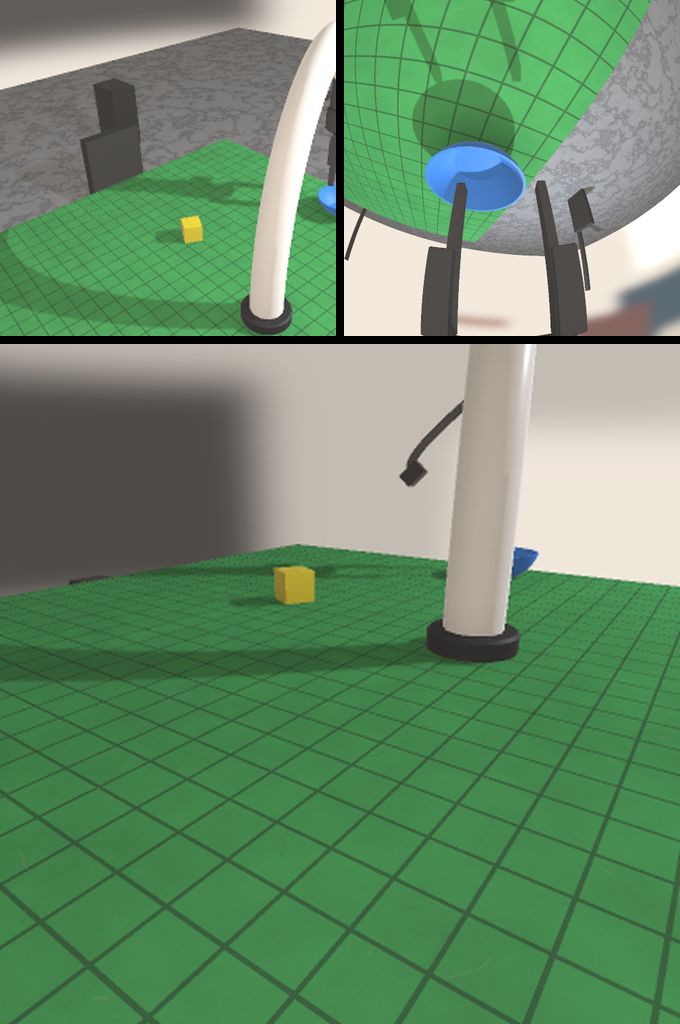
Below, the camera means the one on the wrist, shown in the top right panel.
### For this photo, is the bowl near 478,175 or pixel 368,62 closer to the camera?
pixel 368,62

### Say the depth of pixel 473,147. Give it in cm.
13.0

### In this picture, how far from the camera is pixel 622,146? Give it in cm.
132.6

